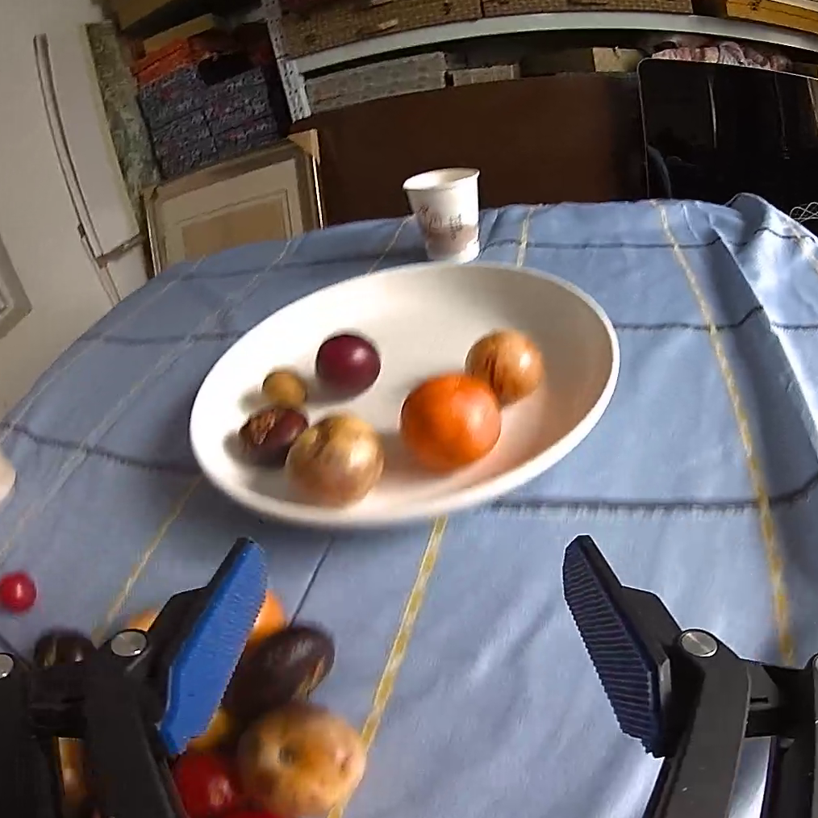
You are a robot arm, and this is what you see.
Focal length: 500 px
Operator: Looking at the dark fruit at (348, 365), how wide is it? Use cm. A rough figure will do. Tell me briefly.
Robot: The real width of the dark fruit at (348, 365) is roughly 4 cm.
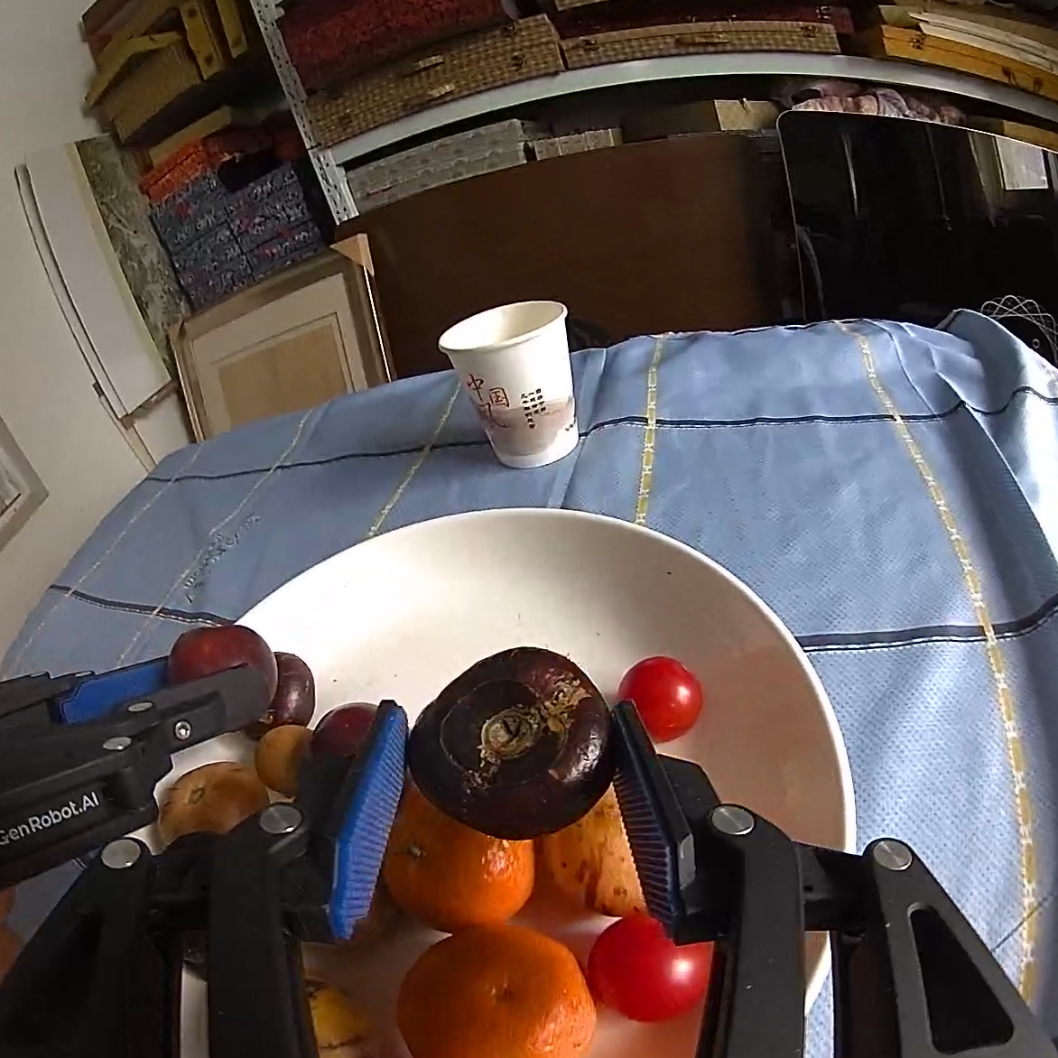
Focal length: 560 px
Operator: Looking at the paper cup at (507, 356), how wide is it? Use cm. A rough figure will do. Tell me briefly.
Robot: The real width of the paper cup at (507, 356) is roughly 6 cm.
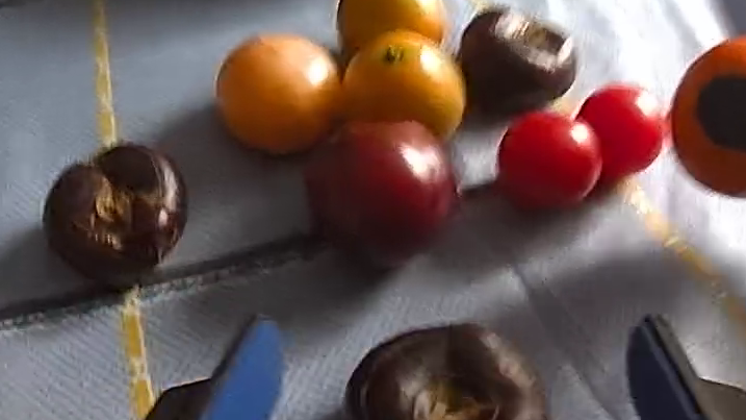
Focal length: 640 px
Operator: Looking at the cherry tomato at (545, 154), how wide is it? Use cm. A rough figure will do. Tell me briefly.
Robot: The real width of the cherry tomato at (545, 154) is roughly 3 cm.
